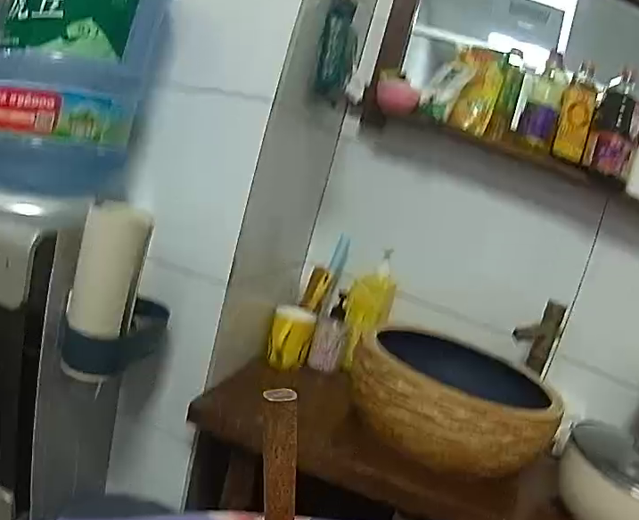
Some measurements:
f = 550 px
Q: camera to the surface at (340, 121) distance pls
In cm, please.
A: The range from the camera to the surface at (340, 121) is 119 centimeters.
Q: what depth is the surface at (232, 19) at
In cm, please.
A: In camera coordinates, the surface at (232, 19) has a depth of 83 centimeters.
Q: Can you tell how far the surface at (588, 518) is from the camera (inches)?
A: The surface at (588, 518) lies at roughly 28 inches from the camera.
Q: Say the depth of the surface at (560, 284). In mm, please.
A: Measured from the camera, the surface at (560, 284) is 1107 millimeters away.
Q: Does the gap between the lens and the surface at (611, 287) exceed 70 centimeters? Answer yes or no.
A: yes
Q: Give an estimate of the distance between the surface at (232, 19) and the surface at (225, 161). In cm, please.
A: The surface at (232, 19) and the surface at (225, 161) are 24 centimeters apart.
